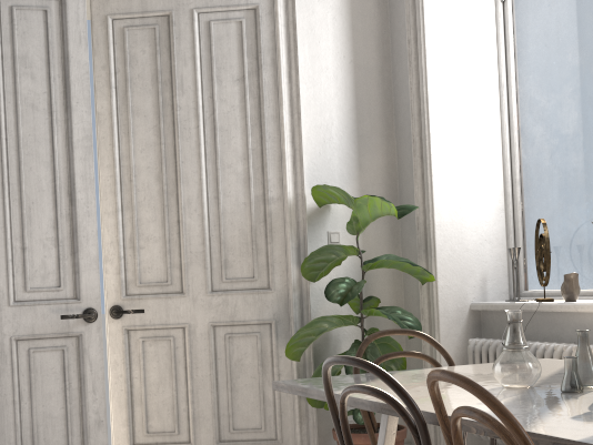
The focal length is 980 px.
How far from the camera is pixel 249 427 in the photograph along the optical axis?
5506 mm

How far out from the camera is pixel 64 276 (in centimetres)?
505

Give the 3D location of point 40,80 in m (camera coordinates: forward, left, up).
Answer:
(5.08, 1.33, 0.74)

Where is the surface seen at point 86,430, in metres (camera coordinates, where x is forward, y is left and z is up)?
(5.02, 1.10, -1.08)

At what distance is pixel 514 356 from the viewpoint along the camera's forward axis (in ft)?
9.25

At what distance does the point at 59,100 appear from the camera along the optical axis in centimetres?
511

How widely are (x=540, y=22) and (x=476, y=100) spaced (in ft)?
1.69

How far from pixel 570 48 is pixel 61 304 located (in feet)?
9.60

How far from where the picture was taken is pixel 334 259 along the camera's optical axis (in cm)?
539

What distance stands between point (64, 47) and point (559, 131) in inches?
103

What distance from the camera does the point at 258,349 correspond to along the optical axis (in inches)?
217

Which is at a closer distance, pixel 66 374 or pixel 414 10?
pixel 66 374

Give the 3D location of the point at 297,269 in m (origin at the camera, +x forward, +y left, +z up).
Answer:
(5.55, 0.00, -0.26)

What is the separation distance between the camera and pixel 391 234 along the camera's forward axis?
19.1 feet

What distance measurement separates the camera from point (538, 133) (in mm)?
5520

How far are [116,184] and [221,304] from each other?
35.7 inches

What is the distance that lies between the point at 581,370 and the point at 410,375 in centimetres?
67

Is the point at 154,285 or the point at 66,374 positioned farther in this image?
the point at 154,285

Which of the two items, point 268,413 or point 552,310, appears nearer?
point 552,310

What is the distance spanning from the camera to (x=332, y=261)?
17.7ft

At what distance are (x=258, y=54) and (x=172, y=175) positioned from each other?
2.73ft
